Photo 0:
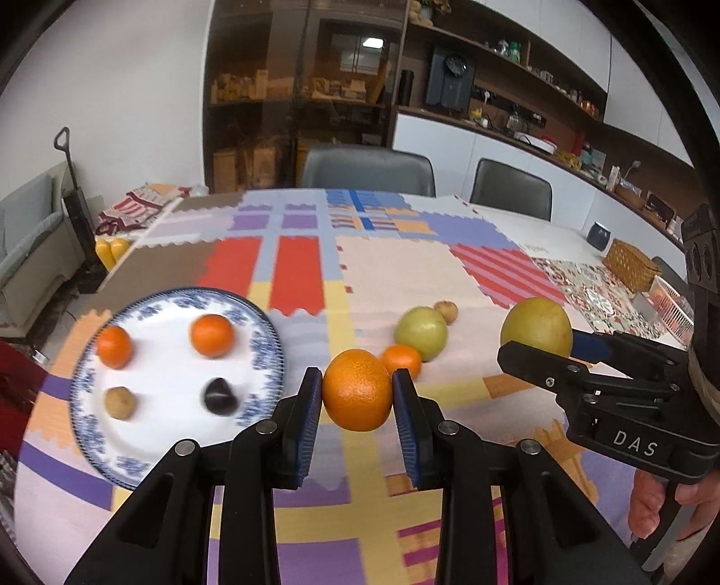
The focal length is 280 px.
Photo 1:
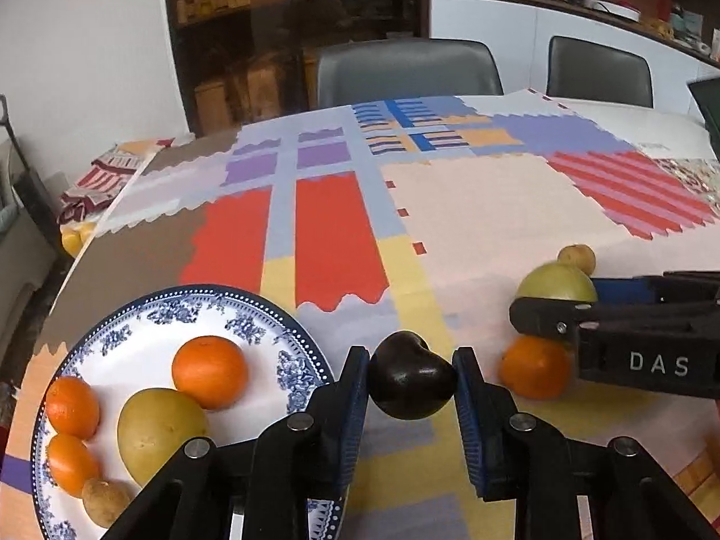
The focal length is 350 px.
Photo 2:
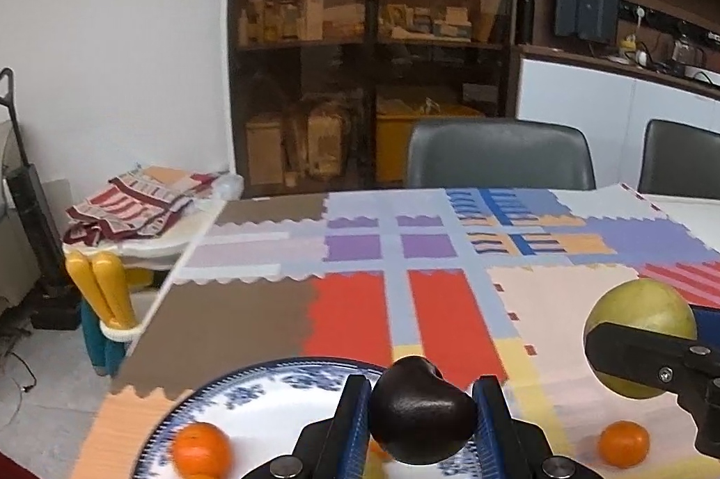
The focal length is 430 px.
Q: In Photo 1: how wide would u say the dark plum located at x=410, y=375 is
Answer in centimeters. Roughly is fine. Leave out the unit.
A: 3
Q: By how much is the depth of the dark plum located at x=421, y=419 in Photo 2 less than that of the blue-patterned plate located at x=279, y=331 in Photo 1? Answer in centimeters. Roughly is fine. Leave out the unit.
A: 8
